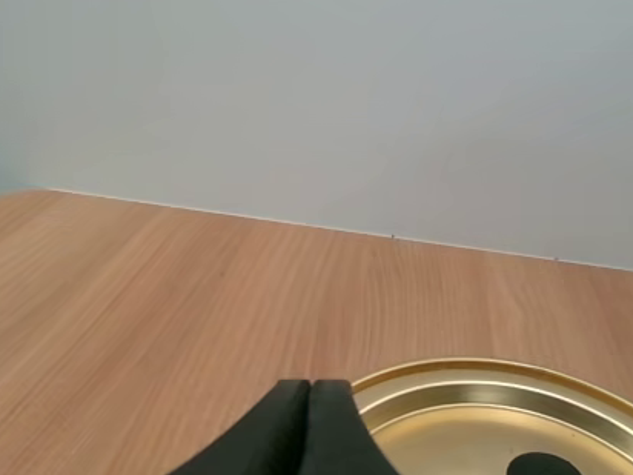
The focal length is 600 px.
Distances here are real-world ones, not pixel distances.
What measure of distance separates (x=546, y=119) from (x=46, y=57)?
1.238 feet

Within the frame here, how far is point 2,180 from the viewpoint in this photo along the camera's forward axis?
0.54 meters

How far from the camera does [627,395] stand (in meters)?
0.34

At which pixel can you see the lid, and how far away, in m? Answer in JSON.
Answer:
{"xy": [599, 457], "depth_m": 0.213}

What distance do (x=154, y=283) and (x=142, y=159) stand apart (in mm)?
132

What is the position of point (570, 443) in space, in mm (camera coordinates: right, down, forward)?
(98, 80, 219)

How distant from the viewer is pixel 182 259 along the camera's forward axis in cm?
45.1

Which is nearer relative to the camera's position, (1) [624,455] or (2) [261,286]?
(1) [624,455]

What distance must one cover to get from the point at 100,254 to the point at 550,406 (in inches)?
13.28

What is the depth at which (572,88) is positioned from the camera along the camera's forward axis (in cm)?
41.4

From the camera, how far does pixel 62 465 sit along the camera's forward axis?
28.2cm

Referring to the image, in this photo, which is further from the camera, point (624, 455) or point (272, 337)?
point (272, 337)

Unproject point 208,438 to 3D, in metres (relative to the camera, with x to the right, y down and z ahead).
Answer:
(-0.053, 0.100, 0.299)

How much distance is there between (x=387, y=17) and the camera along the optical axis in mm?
415

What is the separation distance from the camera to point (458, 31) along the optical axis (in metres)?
0.41

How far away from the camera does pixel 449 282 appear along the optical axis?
0.44 metres

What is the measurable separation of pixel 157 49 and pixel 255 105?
0.264 feet

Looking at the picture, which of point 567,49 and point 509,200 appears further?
point 509,200
